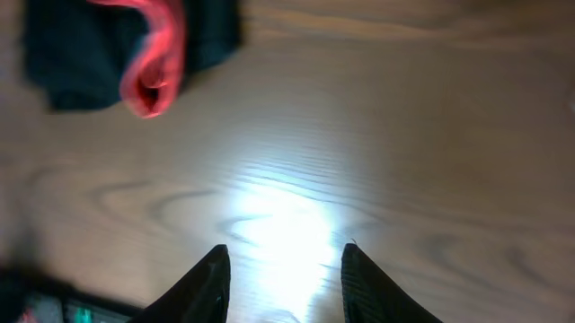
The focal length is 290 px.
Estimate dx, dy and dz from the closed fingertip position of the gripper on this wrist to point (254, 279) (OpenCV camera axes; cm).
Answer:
(-3.8, 11.6, 27.2)

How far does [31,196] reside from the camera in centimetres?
42.8

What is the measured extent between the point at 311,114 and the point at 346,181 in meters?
0.080

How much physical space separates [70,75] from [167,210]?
18.8cm

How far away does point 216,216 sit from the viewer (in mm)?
359

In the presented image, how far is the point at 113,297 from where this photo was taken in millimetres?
437

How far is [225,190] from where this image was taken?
347 mm

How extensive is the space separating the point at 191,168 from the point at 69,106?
166mm

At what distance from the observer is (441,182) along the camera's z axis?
28.6cm

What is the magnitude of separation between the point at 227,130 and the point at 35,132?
28.7cm

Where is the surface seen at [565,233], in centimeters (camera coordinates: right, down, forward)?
(26.2, 6.9, 27.0)

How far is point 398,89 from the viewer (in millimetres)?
276

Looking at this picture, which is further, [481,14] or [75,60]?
[75,60]

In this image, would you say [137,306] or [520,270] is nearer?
[520,270]

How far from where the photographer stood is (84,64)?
1.012 feet

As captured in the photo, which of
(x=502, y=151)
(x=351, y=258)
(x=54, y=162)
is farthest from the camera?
(x=54, y=162)

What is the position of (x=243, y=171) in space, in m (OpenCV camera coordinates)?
(-0.048, 0.013, 0.336)

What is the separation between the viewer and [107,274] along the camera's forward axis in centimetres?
42.9

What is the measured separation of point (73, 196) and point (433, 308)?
485 millimetres

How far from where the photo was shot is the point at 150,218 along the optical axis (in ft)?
1.261

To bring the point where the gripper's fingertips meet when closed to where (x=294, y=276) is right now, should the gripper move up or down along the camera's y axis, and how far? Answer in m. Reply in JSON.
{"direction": "down", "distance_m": 0.106}

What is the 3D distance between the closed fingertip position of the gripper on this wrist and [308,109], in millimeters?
225

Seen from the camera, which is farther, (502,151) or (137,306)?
(137,306)

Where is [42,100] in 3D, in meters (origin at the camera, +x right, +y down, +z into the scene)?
(-0.319, -0.080, 0.380)

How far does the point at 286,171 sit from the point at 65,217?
345 mm

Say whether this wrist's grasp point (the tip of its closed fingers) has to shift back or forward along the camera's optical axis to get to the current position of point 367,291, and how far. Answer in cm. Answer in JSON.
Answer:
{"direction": "back", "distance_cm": 2.9}

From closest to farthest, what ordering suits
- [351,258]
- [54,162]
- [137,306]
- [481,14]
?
1. [351,258]
2. [481,14]
3. [54,162]
4. [137,306]
